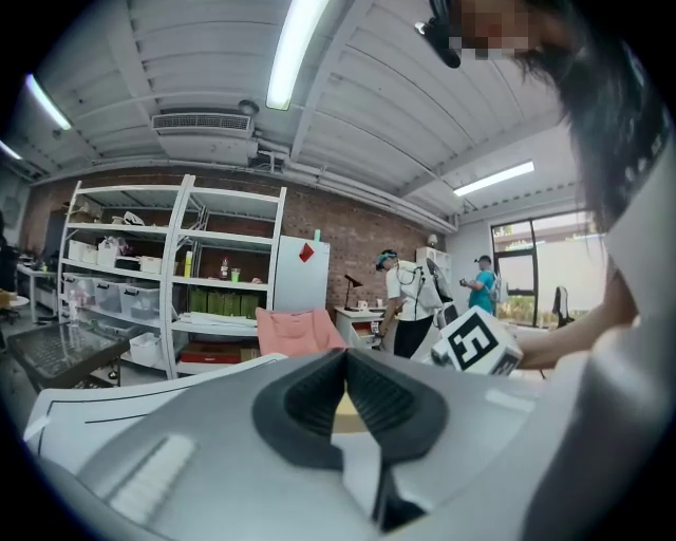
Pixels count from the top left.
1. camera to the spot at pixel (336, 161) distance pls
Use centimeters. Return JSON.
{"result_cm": 223.8}
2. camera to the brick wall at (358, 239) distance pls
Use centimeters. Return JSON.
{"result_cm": 275.8}
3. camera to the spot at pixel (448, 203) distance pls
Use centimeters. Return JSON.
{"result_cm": 302.0}
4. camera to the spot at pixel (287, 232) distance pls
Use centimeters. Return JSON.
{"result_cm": 225.3}
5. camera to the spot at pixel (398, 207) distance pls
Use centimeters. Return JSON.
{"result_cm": 278.6}
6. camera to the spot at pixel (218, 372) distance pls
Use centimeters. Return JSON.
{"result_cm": 38.3}
